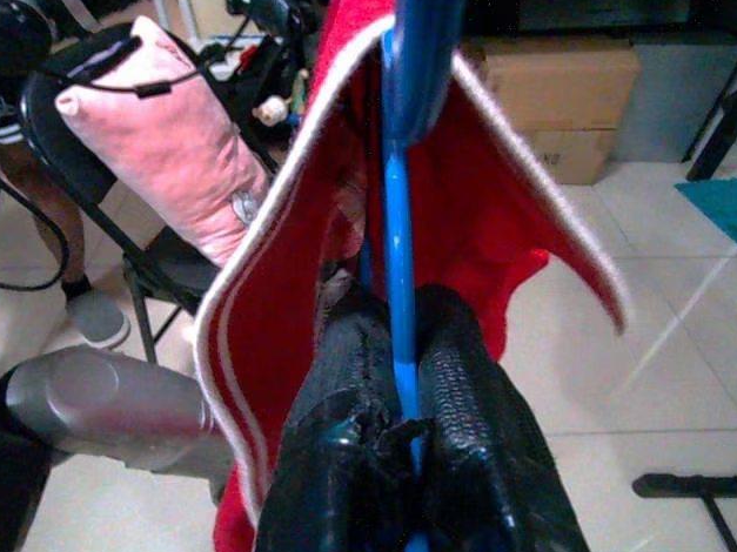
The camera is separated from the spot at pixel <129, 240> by 74.4 cm.
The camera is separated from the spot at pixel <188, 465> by 45.8 cm.
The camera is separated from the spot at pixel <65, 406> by 35.5 cm.
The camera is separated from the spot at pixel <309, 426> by 6.2 cm.
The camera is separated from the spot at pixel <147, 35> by 76.2 cm.
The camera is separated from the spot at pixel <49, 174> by 67.9 cm.
